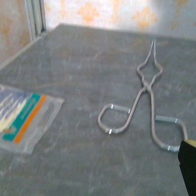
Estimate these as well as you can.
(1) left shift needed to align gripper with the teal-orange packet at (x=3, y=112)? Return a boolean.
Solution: True
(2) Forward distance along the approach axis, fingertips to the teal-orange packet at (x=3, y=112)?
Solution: About 13.4 centimetres, forward only.
